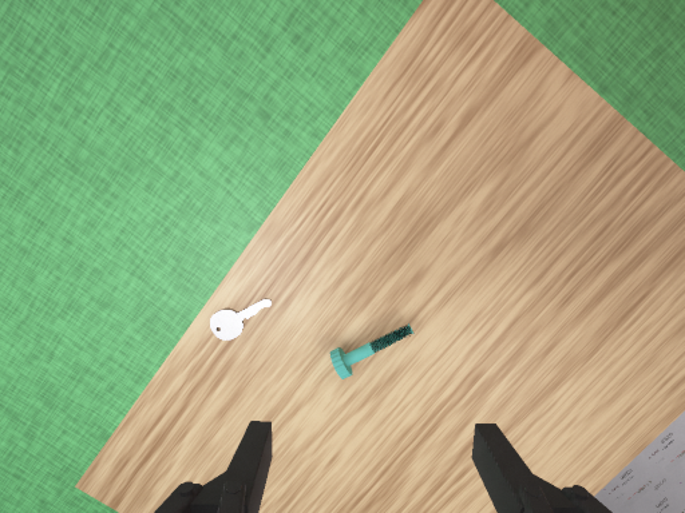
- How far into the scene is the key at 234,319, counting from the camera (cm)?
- 30.2 centimetres
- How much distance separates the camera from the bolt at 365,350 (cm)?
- 29.4 centimetres
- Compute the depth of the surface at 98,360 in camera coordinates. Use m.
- 0.315 metres
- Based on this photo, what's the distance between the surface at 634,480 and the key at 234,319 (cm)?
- 142.6 centimetres
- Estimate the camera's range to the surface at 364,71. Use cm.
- 26.8 centimetres
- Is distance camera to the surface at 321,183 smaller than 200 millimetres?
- No
